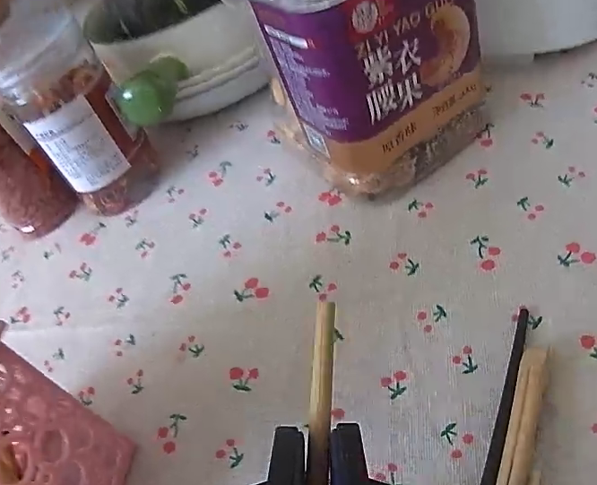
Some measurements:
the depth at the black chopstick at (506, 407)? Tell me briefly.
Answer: Along the camera's viewing axis, the black chopstick at (506, 407) is 19.0 centimeters out.
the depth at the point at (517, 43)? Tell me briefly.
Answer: Along the camera's viewing axis, the point at (517, 43) is 28.7 centimeters out.
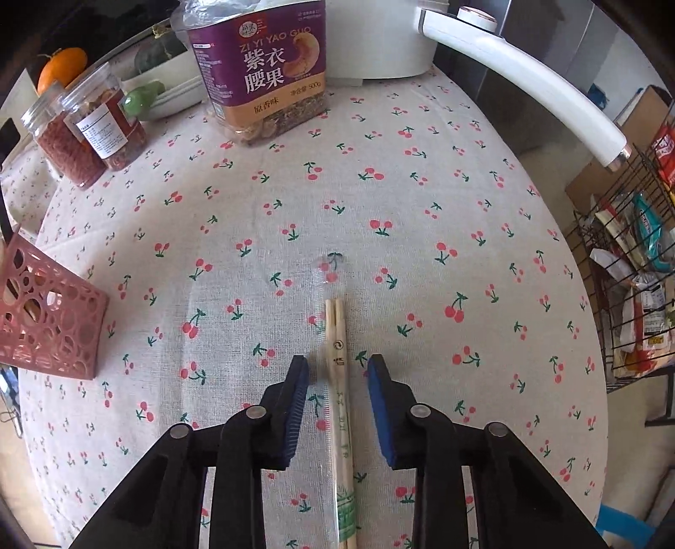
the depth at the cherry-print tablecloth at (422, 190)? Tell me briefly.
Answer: Along the camera's viewing axis, the cherry-print tablecloth at (422, 190) is 16.3 centimeters out.
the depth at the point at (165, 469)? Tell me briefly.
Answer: Along the camera's viewing axis, the point at (165, 469) is 5.0 centimeters out.
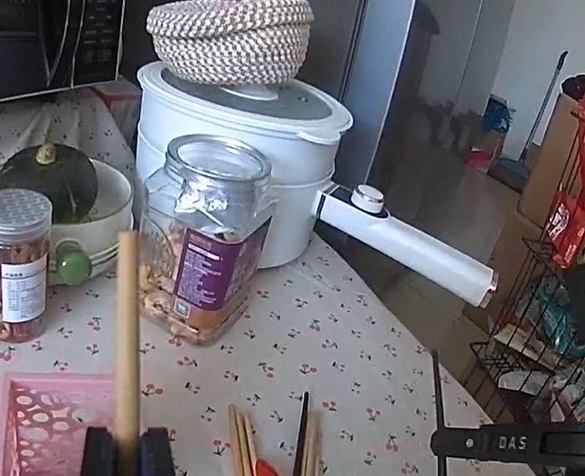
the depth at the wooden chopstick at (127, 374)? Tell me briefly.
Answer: Along the camera's viewing axis, the wooden chopstick at (127, 374) is 12.3 centimeters out.
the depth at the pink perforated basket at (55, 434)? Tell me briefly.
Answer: Along the camera's viewing axis, the pink perforated basket at (55, 434) is 27.6 centimeters out.
